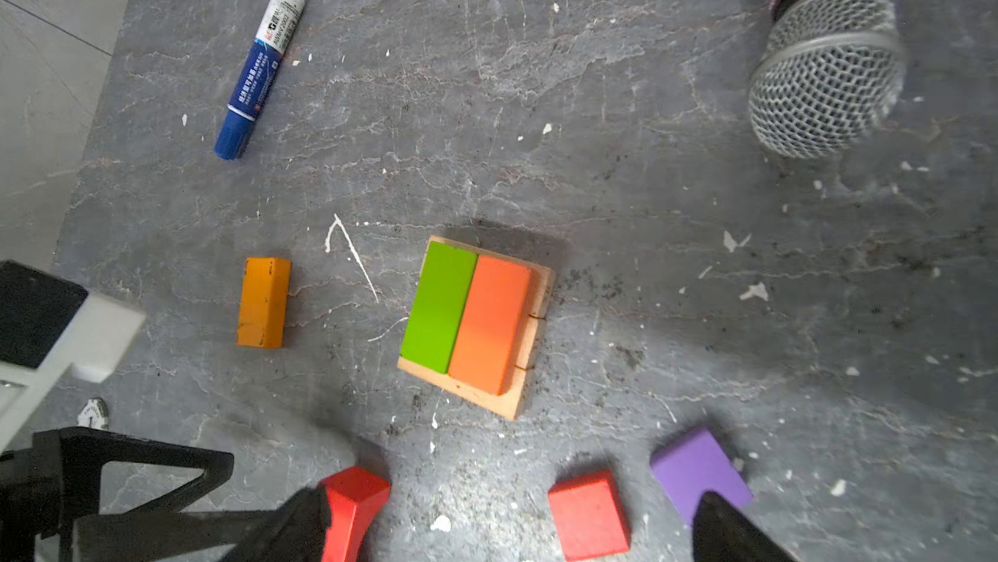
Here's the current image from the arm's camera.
If you push the blue marker pen at <287, 3> sideways from its left side, as seen from the camera, does it move toward the gripper or away from the gripper?

Toward the gripper

Which way, right or left in the image, would the orange-red block at <496, 311> be shoved if the yellow-orange block at <268, 272> were pushed straight into it?

Right

If a printer prints this photo starting from its bottom edge, which of the green block at <448, 264> or the blue marker pen at <287, 3> gets printed first?

The green block

To drag the blue marker pen at <287, 3> toward the middle of the image, which side of it do you hold, right or left?

Right

Starting at the yellow-orange block at <268, 272> in the picture, which horizontal direction leads away from the green block at <448, 264>, left or right?

Left

If a depth image from this camera shows near things brighter, would the orange-red block at <496, 311> appear brighter than the blue marker pen at <287, 3>?

Yes

